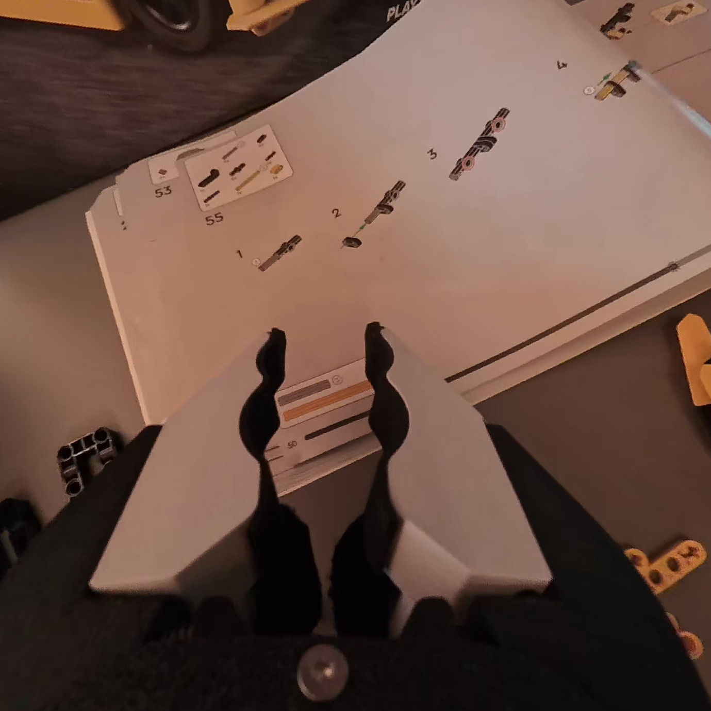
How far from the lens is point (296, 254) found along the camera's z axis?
0.688 feet

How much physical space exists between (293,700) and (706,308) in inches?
8.73

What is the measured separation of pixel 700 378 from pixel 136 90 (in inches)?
11.34

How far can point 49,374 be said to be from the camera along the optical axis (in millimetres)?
188

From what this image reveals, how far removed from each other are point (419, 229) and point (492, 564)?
168mm

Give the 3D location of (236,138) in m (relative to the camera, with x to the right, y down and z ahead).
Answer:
(-0.071, -0.124, 0.245)

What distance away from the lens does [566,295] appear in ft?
0.58

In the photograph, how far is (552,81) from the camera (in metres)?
0.20

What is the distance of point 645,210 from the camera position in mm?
174

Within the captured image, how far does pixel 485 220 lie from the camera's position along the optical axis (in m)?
0.20

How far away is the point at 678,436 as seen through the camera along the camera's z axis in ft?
0.55

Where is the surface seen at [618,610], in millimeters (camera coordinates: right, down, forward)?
(38, 37, 60)

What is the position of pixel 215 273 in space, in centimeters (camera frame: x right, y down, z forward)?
(-7.2, -4.0, 20.8)

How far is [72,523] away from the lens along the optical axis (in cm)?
6.7

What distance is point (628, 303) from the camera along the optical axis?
167mm

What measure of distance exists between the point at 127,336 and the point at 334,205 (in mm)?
122
